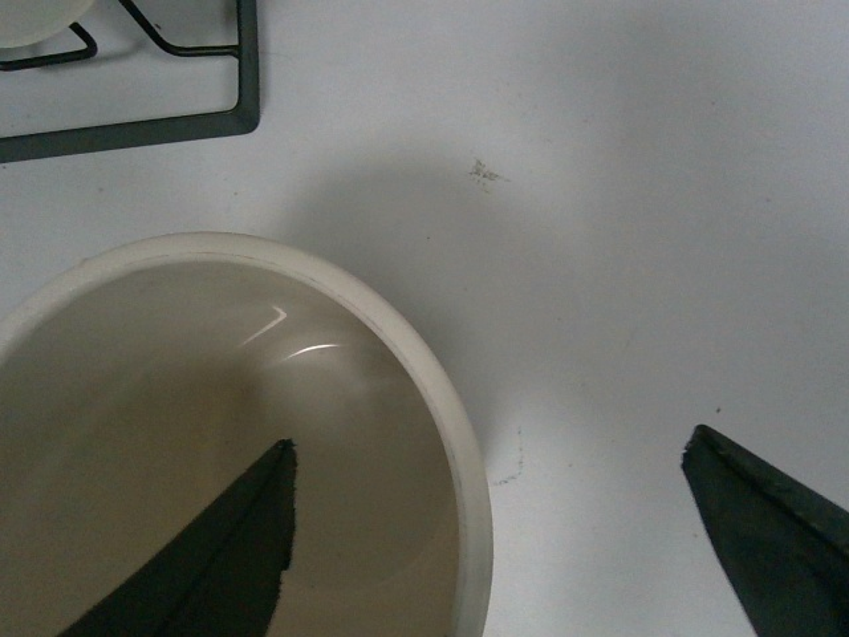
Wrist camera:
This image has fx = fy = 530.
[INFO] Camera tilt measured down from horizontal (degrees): 79 deg
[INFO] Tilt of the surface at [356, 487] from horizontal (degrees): 0 deg
